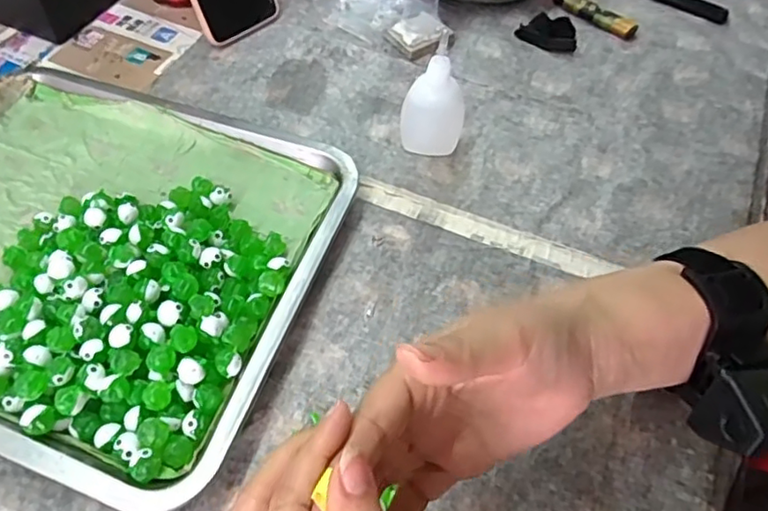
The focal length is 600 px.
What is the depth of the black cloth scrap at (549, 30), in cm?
53.9
